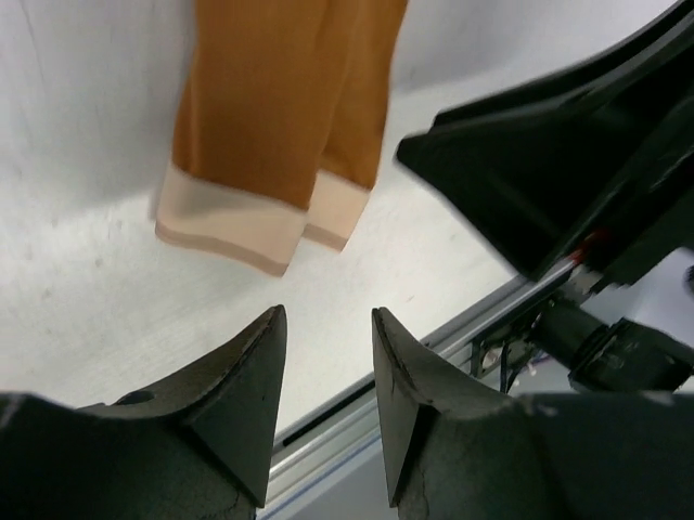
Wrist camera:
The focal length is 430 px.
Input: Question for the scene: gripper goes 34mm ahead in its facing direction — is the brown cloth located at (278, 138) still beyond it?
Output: yep
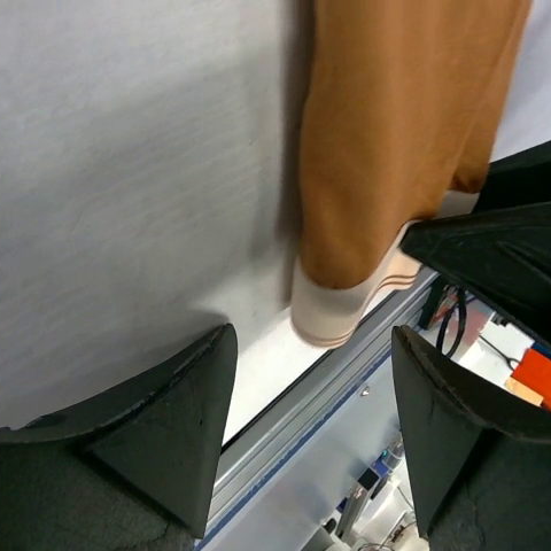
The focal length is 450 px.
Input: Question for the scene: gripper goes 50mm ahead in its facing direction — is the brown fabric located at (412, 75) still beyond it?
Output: nope
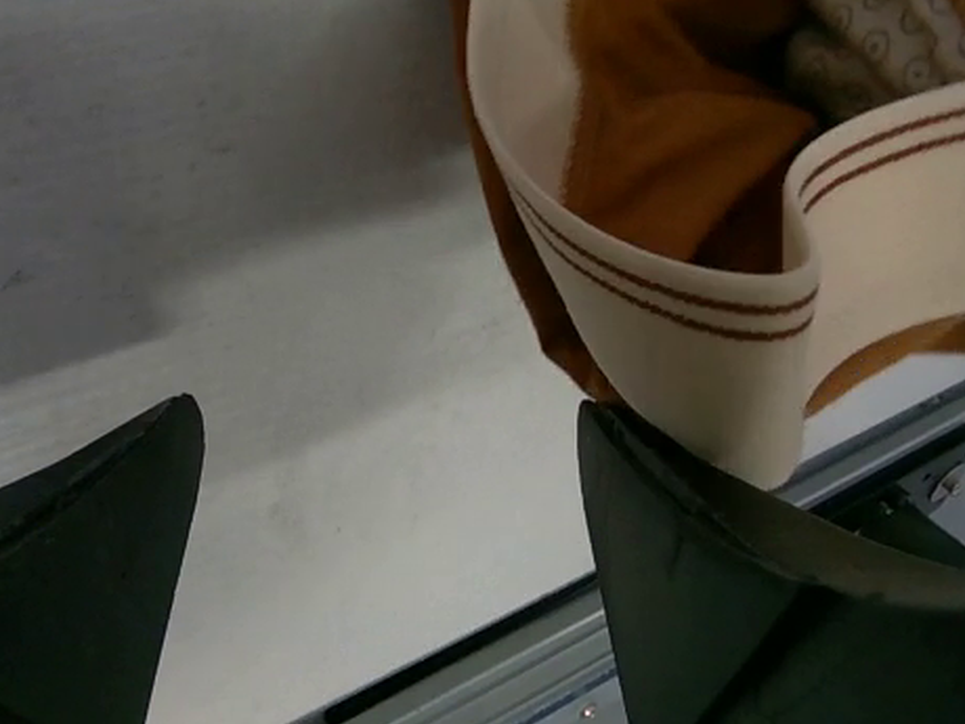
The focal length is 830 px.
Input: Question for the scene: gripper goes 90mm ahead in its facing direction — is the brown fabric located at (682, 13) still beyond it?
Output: nope
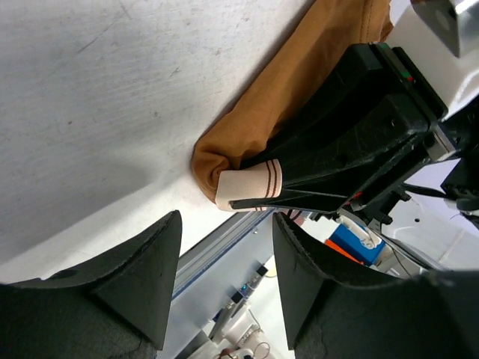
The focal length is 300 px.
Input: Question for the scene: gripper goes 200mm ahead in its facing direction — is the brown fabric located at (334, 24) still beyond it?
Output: nope
